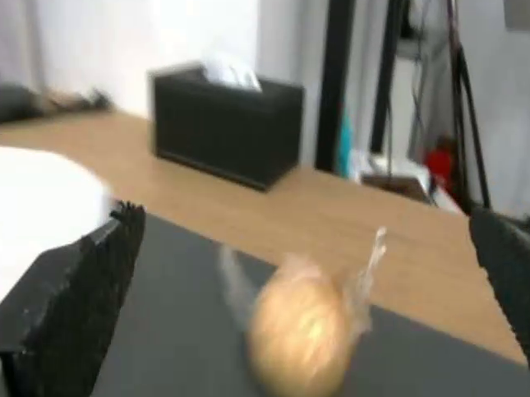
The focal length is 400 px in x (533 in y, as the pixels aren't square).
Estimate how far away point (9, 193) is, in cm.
32.8
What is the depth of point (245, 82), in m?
0.591
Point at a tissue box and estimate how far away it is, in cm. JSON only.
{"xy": [225, 128], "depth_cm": 56.3}
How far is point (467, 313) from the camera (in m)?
0.379
